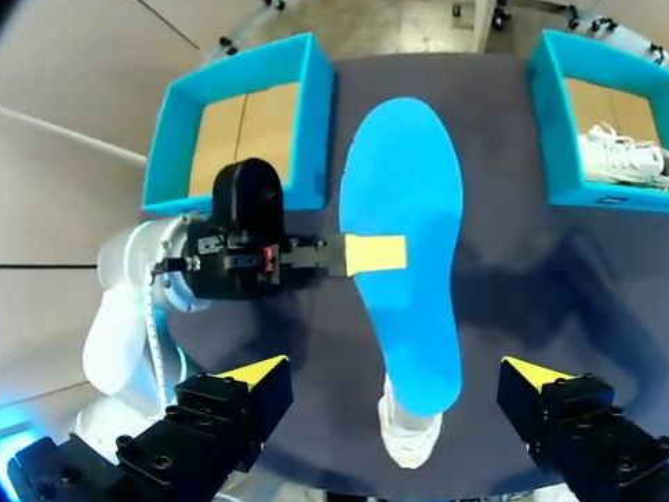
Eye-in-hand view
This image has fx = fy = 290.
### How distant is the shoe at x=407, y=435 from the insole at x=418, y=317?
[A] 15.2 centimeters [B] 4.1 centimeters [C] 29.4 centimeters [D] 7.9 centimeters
C

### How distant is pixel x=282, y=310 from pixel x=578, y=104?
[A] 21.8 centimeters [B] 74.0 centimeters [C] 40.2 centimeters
B

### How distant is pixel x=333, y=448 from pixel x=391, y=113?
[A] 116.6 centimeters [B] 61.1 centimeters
B

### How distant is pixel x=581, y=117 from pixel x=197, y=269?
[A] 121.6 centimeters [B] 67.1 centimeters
B

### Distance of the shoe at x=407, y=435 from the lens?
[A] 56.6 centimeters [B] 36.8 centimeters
B

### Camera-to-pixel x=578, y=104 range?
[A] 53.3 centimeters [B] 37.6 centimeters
B

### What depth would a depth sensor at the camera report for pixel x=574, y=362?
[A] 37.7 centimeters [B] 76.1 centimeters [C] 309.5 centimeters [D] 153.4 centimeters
A

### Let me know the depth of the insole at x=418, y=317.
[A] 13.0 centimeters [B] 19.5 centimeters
B

